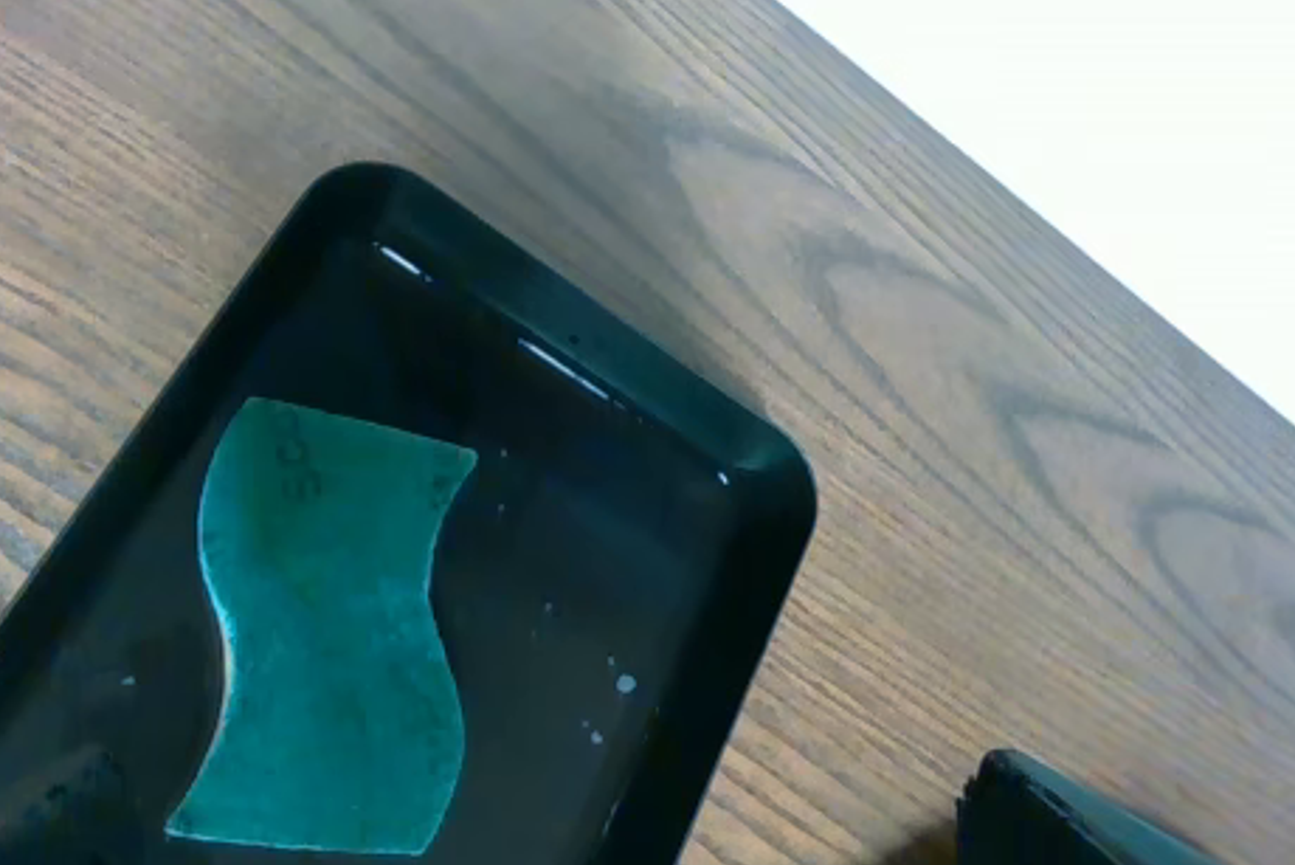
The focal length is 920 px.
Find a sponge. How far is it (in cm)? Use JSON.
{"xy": [330, 641], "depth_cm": 24.4}
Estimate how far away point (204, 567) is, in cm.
23.9
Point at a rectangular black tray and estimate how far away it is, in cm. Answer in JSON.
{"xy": [730, 573], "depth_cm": 31.7}
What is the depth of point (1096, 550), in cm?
40.1
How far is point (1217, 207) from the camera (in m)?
0.38
